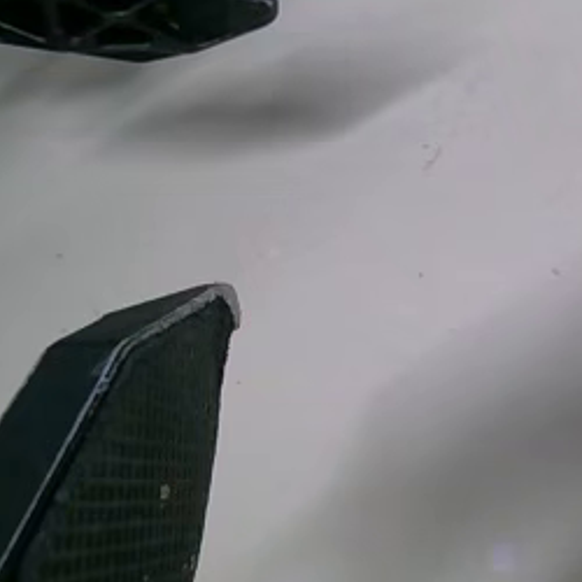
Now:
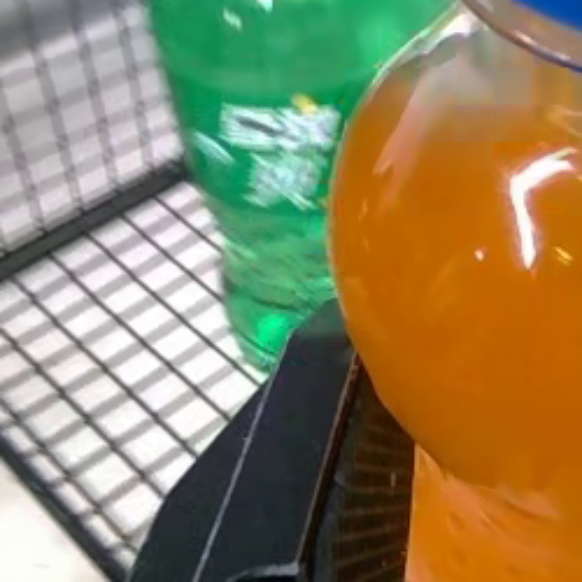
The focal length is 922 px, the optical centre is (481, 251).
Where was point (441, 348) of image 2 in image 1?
out of view
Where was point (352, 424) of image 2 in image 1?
on the gripper
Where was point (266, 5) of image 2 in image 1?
out of view
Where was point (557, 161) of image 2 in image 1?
out of view
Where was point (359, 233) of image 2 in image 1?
out of view
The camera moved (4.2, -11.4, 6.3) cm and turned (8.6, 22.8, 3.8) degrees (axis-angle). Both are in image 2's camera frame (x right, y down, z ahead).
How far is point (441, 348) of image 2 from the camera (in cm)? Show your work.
In image 1: out of view, so can't triangulate
Depth ≈ 6.4 cm
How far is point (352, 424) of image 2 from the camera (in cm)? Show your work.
In image 1: it moves with the camera, so can't triangulate
Depth ≈ 7.0 cm
